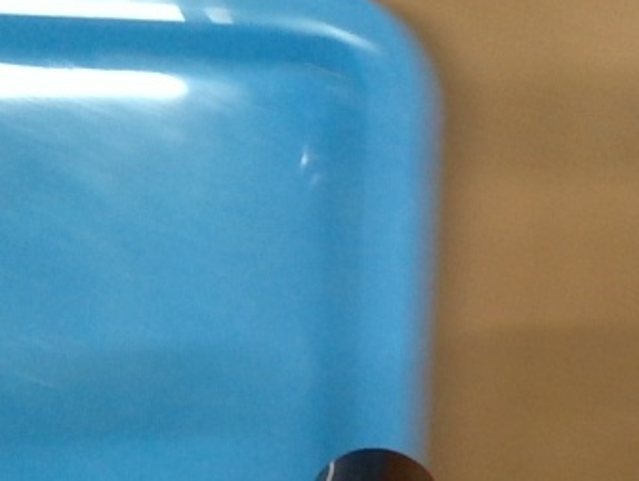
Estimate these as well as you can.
What's the camera depth reading for pixel <630, 468>?
27.6 centimetres.
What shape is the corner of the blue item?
Rounded
Check whether the distance from the camera to the blue tray near <86, 321> is below 47 centimetres.
Yes.
If you measured straight from pixel <107, 266> to the blue tray near <86, 321> with a ruler, what would you get?
2.3 centimetres.
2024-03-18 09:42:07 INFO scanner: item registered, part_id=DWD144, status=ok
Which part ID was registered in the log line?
The registered part ID was DWD144.
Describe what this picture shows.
A blurry close-up shows part of a shiny blue tray on a brown surface, with a dark rounded object at the bottom edge.
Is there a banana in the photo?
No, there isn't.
Find the depth of pixel <4, 94>.
26.6 centimetres.
